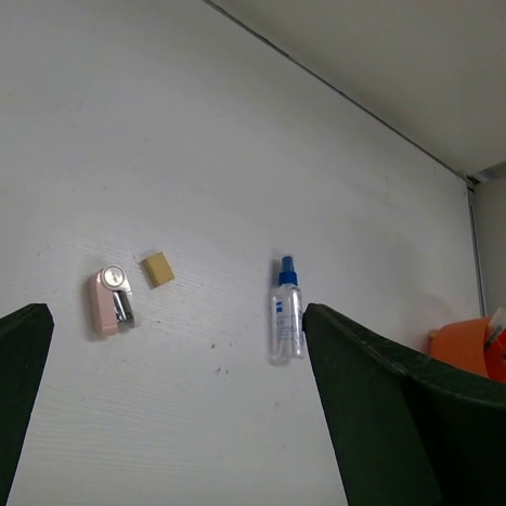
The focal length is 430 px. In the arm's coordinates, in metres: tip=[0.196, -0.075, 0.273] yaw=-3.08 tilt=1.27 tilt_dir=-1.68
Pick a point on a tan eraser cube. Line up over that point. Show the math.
Tan eraser cube: pixel (158, 270)
Spot straight below the gripper: (38, 373)
Gap right in the image ≈ 0.109 m
Gap up in the image ≈ 0.110 m
Image right, in the arm's axes = (cos(yaw), sin(yaw)) = (cos(-3.08), sin(-3.08)) = (-0.998, -0.062)
Image up, in the arm's axes = (-sin(yaw), cos(yaw)) = (0.062, -0.998)
Move = gap right × image right + gap up × image up = 0.109 × (-0.998, -0.062) + 0.110 × (0.062, -0.998) = (-0.102, -0.117) m
Target = tip + move = (0.196, -0.075) + (-0.102, -0.117) = (0.094, -0.192) m
Distance to move = √((-0.102)² + (-0.117)²) = 0.155 m
Lined up to begin with (within 0.02 m)? 0.155 ≥ 0.02, so no
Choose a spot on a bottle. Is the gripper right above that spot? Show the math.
Bottle: pixel (288, 346)
Spot straight below the gripper: (38, 373)
Gap right in the image ≈ 0.275 m
Gap up in the image ≈ 0.040 m
Image right, in the arm's axes = (cos(yaw), sin(yaw)) = (cos(-3.08), sin(-3.08)) = (-0.998, -0.062)
Image up, in the arm's axes = (-sin(yaw), cos(yaw)) = (0.062, -0.998)
Move = gap right × image right + gap up × image up = 0.275 × (-0.998, -0.062) + 0.040 × (0.062, -0.998) = (-0.272, -0.057) m
Target = tip + move = (0.196, -0.075) + (-0.272, -0.057) = (-0.076, -0.132) m
Distance to move = √((-0.272)² + (-0.057)²) = 0.278 m
Lined up (within 0.02 m)? 0.278 ≥ 0.02, so no
